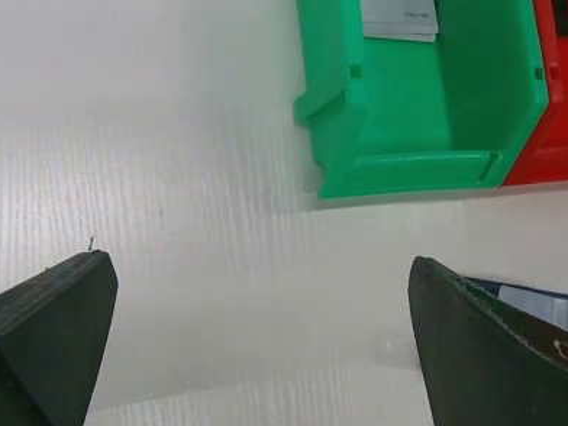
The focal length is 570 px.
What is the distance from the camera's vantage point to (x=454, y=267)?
36.5 cm

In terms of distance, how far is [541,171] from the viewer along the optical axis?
34.7 cm

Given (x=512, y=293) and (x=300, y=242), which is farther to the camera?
(x=512, y=293)

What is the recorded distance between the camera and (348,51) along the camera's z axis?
0.267m

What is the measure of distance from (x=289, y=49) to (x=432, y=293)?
0.250 meters

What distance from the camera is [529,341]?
90mm

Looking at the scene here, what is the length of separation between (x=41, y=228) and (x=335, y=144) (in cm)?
15.7

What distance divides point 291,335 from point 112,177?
0.133 metres

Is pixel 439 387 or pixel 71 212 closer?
pixel 439 387

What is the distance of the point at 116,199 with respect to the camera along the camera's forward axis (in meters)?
0.303

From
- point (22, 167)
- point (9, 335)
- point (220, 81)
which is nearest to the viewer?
point (9, 335)

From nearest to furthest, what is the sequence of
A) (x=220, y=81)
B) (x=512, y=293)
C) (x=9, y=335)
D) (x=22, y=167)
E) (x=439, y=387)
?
(x=9, y=335) < (x=439, y=387) < (x=22, y=167) < (x=220, y=81) < (x=512, y=293)

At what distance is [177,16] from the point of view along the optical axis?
326mm

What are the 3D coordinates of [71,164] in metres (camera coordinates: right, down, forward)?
(-0.112, -0.026, 0.298)

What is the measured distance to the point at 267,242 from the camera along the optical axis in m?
0.327

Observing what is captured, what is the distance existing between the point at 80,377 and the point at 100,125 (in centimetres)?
20.4

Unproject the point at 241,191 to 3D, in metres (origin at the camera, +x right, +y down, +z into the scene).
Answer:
(-0.025, -0.012, 0.325)

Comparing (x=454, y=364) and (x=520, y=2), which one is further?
(x=520, y=2)

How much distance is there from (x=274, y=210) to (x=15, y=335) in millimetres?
241

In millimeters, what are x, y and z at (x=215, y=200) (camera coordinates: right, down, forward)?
(-39, -7, 320)

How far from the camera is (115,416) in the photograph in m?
0.291

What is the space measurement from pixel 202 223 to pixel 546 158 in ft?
0.681

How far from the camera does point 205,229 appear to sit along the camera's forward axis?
0.316 meters
